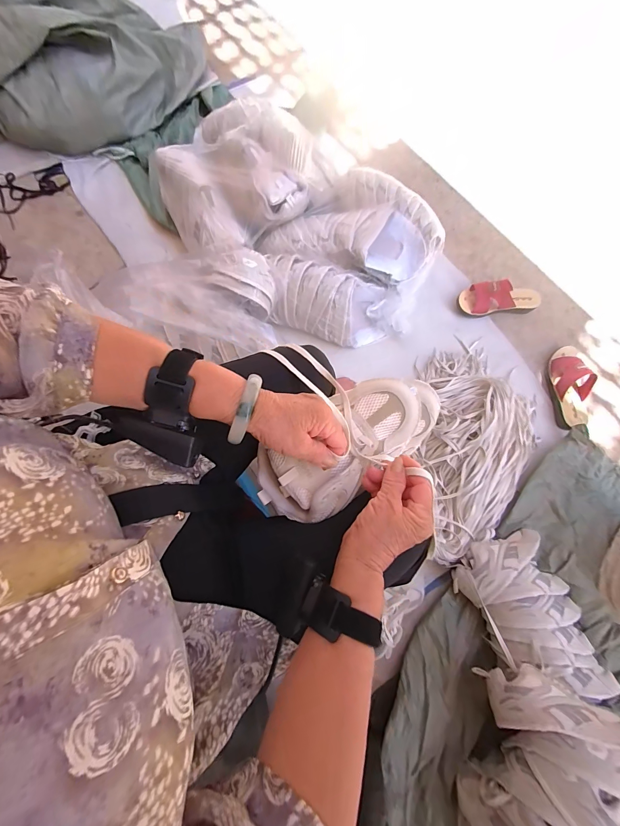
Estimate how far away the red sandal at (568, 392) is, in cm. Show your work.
Endpoints: (566, 346), (585, 426)
Physical span ≈ 21.2 cm
Span in the image = √((585 - 566)² + (426 - 346)²) = 82 px
Focal length ≈ 320 px
Depth = focal length · physical span / span in the image = 320 · 21.2 / 82 = 82.7 cm
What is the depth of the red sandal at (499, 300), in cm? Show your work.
Endpoints: (457, 304), (539, 295)
Physical span ≈ 22.8 cm
Span in the image = √((539 - 457)² + (304 - 295)²) = 82 px
Depth = focal length · physical span / span in the image = 320 · 22.8 / 82 = 89.0 cm
